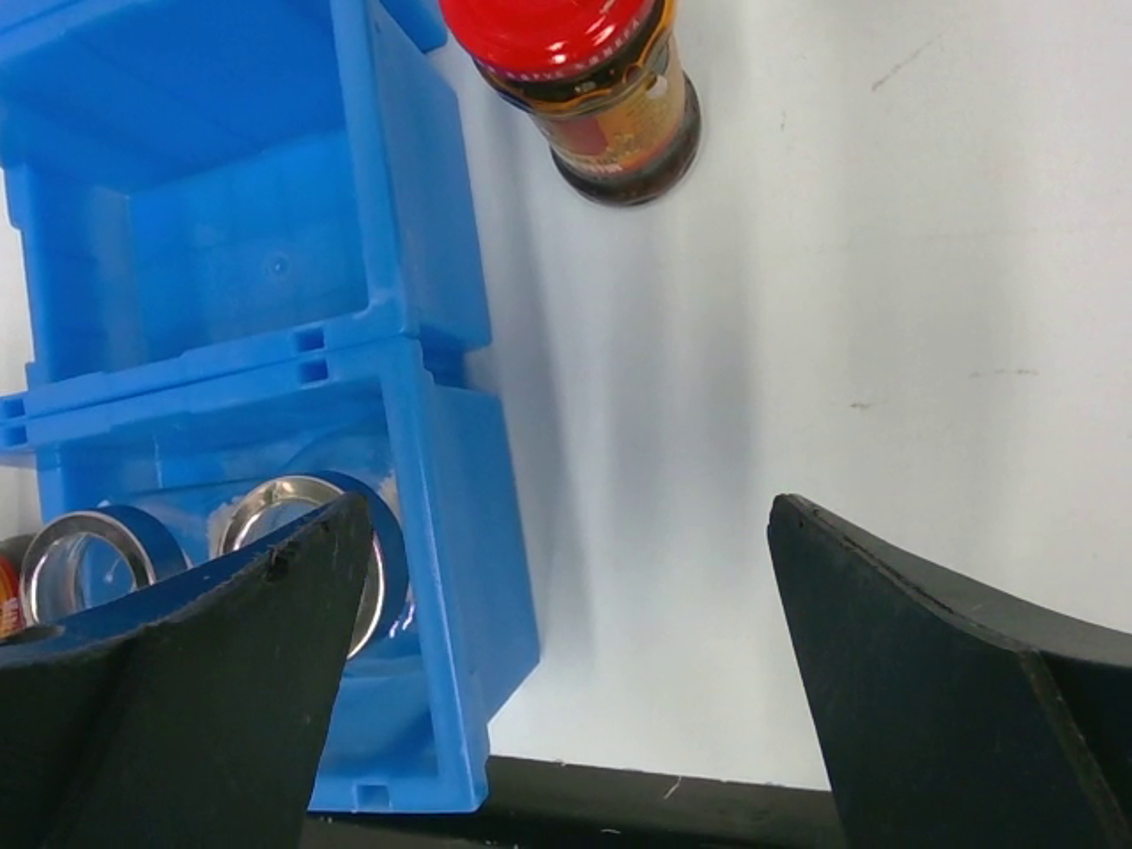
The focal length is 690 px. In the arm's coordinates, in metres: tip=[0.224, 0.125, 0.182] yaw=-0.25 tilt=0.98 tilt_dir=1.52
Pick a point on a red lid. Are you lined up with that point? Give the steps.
Red lid: pixel (527, 39)
Spot straight below the gripper: (682, 487)
Offset right in the image ~ -0.018 m
Offset up in the image ~ 0.123 m
Image right, in the arm's axes = (cos(yaw), sin(yaw)) = (cos(-0.25), sin(-0.25)) = (0.969, -0.247)
Image up, in the arm's axes = (-sin(yaw), cos(yaw)) = (0.247, 0.969)
Move = offset right * image right + offset up * image up = -0.018 * (0.969, -0.247) + 0.123 * (0.247, 0.969) = (0.013, 0.124) m
New position = tip + move = (0.224, 0.125) + (0.013, 0.124) = (0.237, 0.249) m
Length of the move = sqrt(0.013**2 + 0.124**2) = 0.125 m
Lined up (within 0.02 m)? 0.125 >= 0.02, so no
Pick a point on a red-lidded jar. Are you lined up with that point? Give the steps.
Red-lidded jar: pixel (591, 66)
Spot straight below the gripper: (682, 487)
Offset right in the image ~ -0.004 m
Offset up in the image ~ 0.119 m
Image right, in the arm's axes = (cos(yaw), sin(yaw)) = (cos(-0.25), sin(-0.25)) = (0.969, -0.247)
Image up, in the arm's axes = (-sin(yaw), cos(yaw)) = (0.247, 0.969)
Move = offset right * image right + offset up * image up = -0.004 * (0.969, -0.247) + 0.119 * (0.247, 0.969) = (0.026, 0.116) m
New position = tip + move = (0.224, 0.125) + (0.026, 0.116) = (0.250, 0.241) m
Length of the move = sqrt(0.026**2 + 0.116**2) = 0.119 m
Lined up (within 0.02 m)? 0.119 >= 0.02, so no
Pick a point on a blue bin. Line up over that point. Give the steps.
Blue bin: pixel (241, 195)
Spot straight below the gripper: (682, 487)
Offset right in the image ~ -0.231 m
Offset up in the image ~ 0.157 m
Image right, in the arm's axes = (cos(yaw), sin(yaw)) = (cos(-0.25), sin(-0.25)) = (0.969, -0.247)
Image up, in the arm's axes = (-sin(yaw), cos(yaw)) = (0.247, 0.969)
Move = offset right * image right + offset up * image up = -0.231 * (0.969, -0.247) + 0.157 * (0.247, 0.969) = (-0.185, 0.209) m
New position = tip + move = (0.224, 0.125) + (-0.185, 0.209) = (0.039, 0.334) m
Length of the move = sqrt((-0.185)**2 + 0.209**2) = 0.279 m
Lined up before moving (within 0.02 m)? 0.279 >= 0.02, so no
